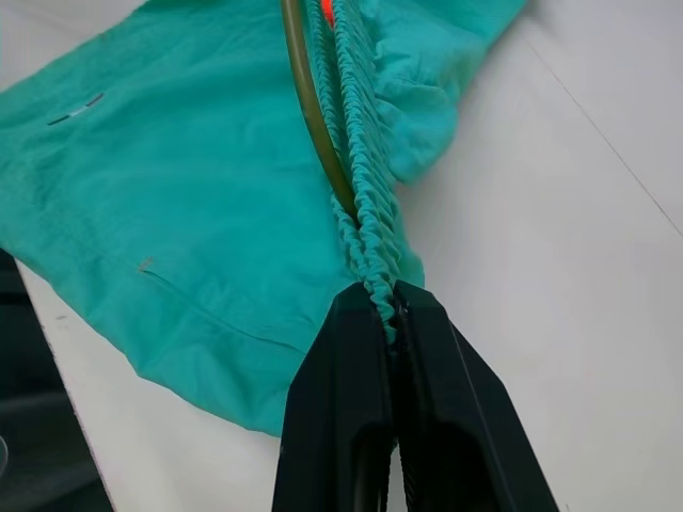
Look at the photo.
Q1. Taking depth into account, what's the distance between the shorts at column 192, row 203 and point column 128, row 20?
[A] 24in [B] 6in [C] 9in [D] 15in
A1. [B] 6in

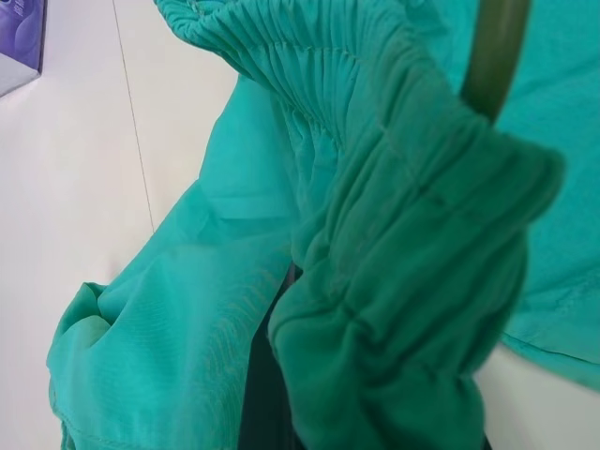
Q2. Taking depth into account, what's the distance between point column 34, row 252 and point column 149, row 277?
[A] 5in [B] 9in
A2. [B] 9in

